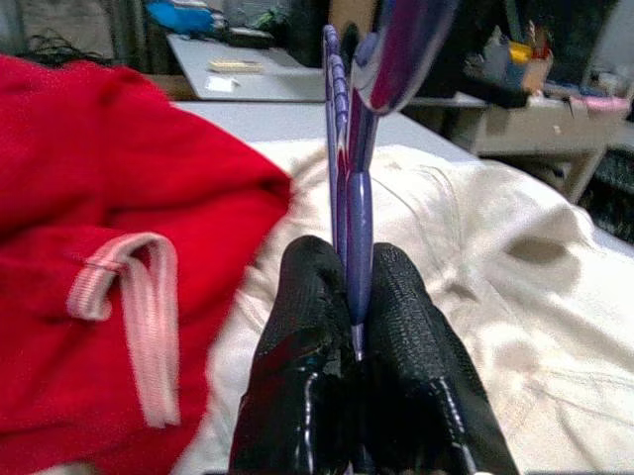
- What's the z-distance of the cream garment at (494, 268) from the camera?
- 32.4 centimetres
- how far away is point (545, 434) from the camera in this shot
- 22.0 centimetres
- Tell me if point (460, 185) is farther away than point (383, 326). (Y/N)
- Y
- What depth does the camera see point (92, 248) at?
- 18.5 centimetres
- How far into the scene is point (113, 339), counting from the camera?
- 18.1 centimetres
